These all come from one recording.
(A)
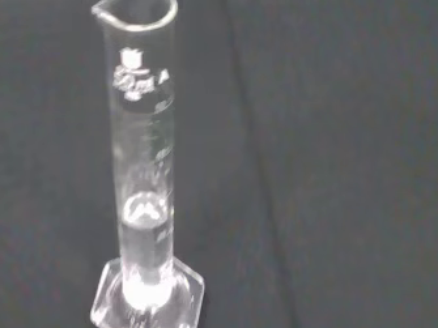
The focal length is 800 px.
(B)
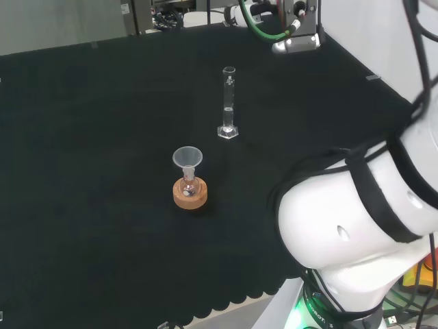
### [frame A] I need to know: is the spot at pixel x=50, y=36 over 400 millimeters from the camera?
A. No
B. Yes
B

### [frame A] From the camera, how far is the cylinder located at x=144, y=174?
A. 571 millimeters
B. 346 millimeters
B

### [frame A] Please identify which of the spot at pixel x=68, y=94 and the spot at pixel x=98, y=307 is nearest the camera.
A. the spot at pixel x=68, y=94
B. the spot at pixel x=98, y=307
B

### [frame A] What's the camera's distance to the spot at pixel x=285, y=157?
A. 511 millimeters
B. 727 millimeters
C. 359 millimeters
A

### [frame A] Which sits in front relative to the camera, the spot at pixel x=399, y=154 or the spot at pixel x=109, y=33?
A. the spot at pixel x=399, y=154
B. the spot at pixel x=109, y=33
B

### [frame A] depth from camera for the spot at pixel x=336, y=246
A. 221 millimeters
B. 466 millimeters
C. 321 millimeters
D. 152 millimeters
B

